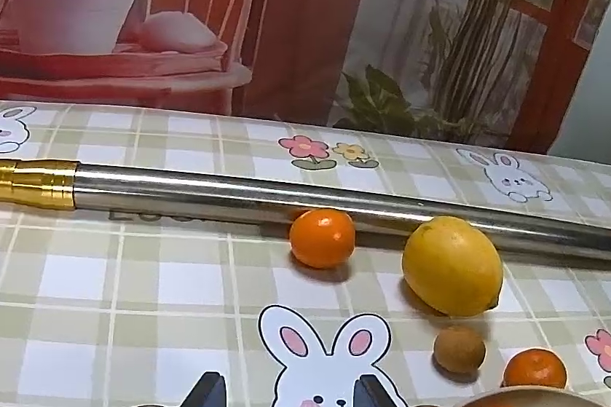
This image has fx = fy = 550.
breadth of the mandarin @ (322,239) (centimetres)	4
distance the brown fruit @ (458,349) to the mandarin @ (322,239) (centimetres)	9
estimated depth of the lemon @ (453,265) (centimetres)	28
